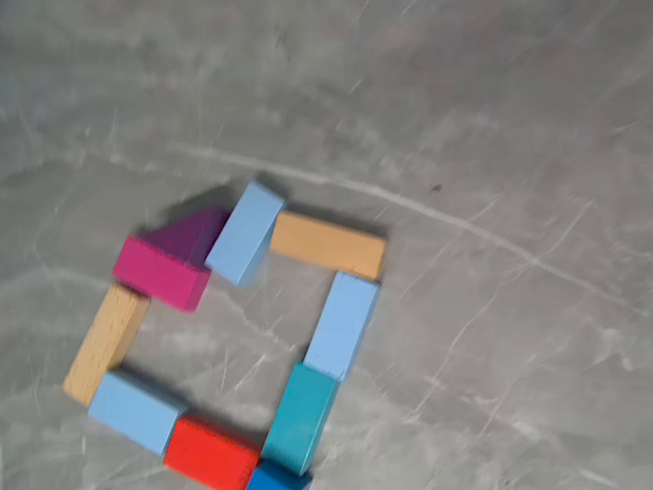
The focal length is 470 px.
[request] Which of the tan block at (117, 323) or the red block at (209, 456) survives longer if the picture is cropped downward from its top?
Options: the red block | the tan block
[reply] the red block
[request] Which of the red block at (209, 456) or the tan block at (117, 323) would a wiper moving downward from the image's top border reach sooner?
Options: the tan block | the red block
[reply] the tan block
